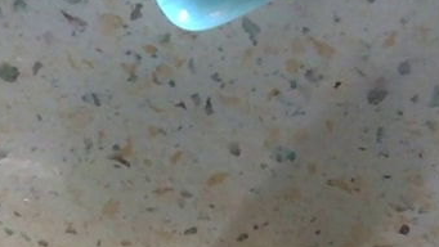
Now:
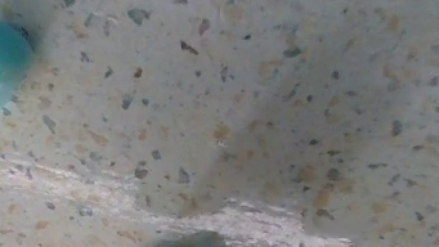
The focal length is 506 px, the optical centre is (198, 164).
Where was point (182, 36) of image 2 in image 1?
out of view
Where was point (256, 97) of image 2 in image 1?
out of view
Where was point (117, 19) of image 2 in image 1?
out of view
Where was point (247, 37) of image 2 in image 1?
out of view
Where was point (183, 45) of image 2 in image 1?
out of view
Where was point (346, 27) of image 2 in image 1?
out of view
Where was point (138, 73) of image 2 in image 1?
out of view
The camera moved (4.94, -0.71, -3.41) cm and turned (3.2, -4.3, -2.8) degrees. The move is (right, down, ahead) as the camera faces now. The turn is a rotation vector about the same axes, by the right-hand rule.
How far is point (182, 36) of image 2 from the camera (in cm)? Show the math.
Match in image 1: out of view, so can't triangulate
Estimated depth ≈ 10.2 cm
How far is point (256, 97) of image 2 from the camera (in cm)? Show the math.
Match in image 1: out of view, so can't triangulate
Estimated depth ≈ 10.4 cm
